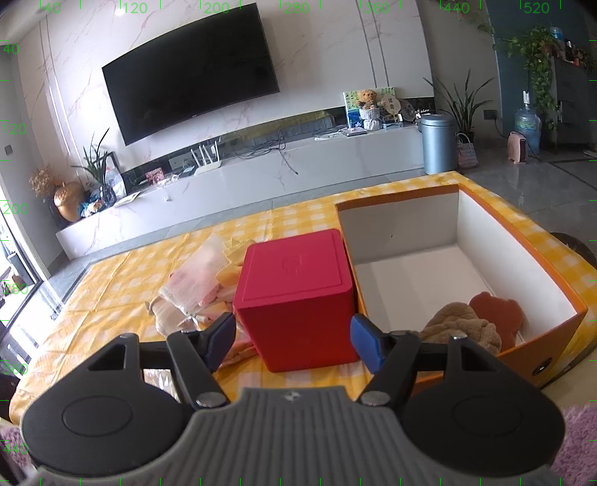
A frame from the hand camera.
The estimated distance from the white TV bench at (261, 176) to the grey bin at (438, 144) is 3.8ft.
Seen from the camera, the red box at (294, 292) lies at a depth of 0.9ft.
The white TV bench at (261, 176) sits 5.8ft from the camera.
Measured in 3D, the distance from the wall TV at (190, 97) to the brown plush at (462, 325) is 6.4ft.
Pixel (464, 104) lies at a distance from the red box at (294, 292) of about 7.5ft.
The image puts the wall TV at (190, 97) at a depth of 5.2ft.
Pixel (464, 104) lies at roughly 5.5ft from the camera.
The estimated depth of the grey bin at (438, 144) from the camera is 4.9ft.
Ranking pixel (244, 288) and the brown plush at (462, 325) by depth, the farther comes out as pixel (244, 288).
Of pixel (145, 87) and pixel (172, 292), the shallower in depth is pixel (172, 292).
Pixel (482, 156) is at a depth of 5.8ft.
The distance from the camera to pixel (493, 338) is 0.6ft.
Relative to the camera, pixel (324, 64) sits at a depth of 5.2ft.
